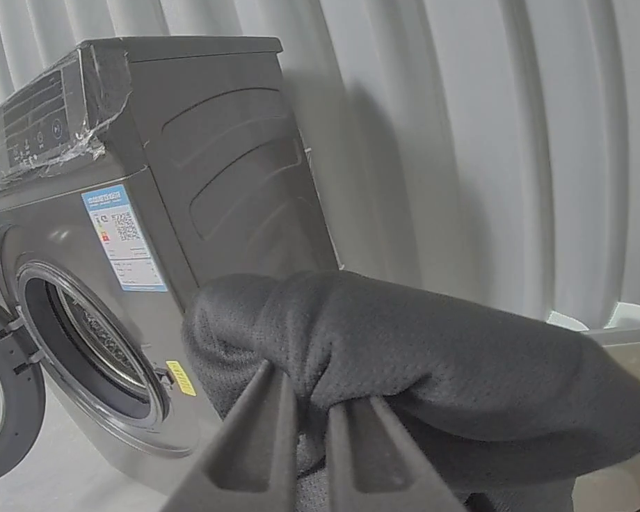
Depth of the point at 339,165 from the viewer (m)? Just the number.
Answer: 0.800
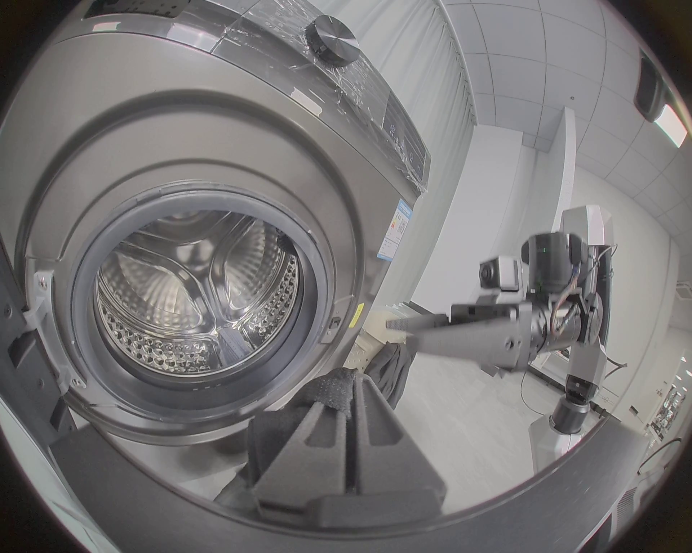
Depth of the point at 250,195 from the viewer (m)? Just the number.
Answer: 0.149
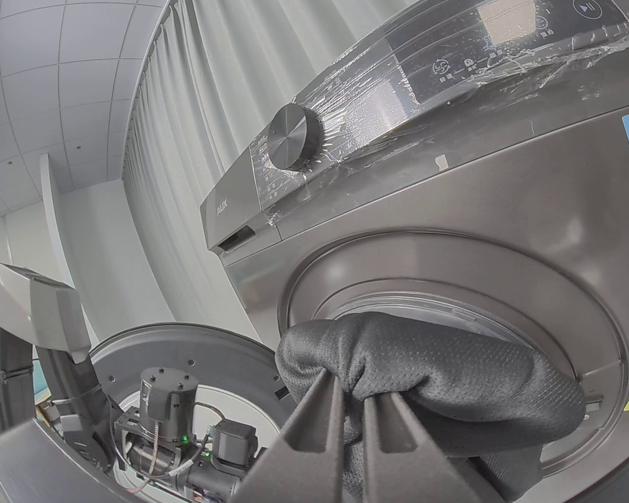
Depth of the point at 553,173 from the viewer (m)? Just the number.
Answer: 0.086
